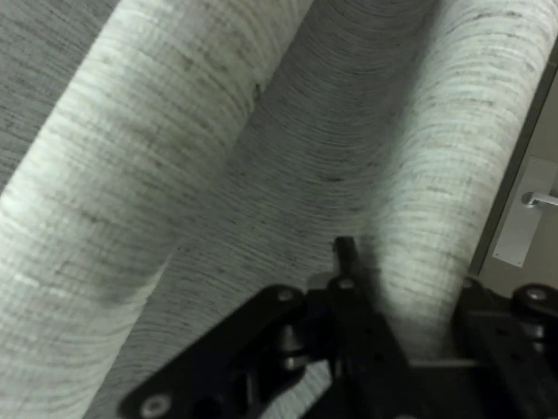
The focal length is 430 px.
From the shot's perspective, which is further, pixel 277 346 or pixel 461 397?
pixel 277 346

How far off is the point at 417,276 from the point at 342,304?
0.026m

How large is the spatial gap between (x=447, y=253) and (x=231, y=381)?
0.073 meters

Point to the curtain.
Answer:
(447, 145)

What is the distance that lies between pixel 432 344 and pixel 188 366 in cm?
6.9

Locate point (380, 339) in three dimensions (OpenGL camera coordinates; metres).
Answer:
(0.023, -0.029, -0.094)

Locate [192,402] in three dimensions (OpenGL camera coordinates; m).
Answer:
(-0.017, -0.038, -0.084)

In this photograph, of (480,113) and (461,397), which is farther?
(480,113)

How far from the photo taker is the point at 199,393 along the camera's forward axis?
0.086 m

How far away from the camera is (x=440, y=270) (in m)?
0.124

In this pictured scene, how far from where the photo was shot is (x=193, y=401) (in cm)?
8.5

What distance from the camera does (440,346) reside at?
12.2 cm

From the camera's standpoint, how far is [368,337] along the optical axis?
0.095 m

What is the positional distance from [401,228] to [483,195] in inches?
1.09

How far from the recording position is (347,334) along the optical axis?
96 millimetres

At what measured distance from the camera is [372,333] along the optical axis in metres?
0.096

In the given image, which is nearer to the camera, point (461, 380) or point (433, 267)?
point (461, 380)

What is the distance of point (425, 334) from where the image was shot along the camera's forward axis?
0.397ft
